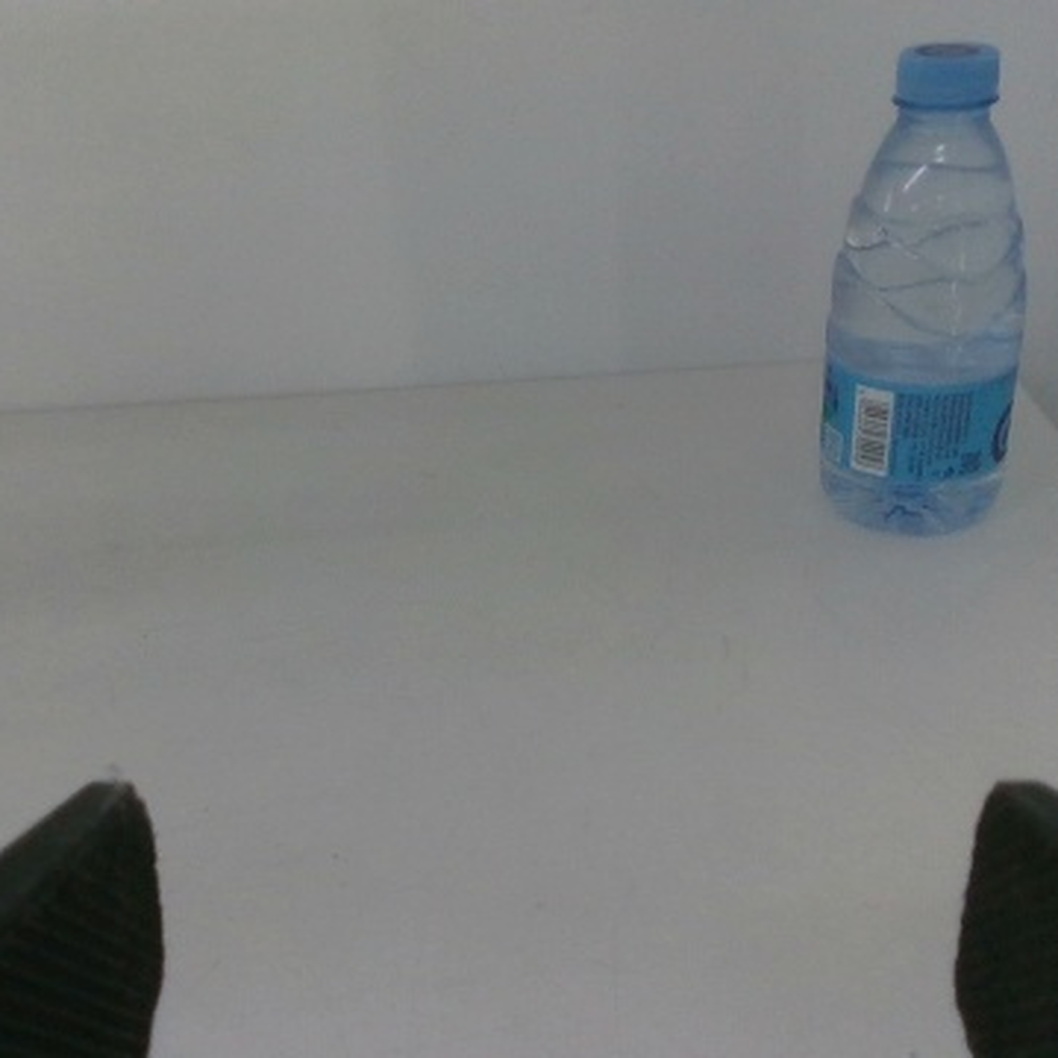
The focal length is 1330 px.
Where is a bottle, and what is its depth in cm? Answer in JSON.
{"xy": [924, 324], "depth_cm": 44.1}
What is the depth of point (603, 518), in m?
0.515
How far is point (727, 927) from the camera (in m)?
0.335
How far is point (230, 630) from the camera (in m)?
0.461
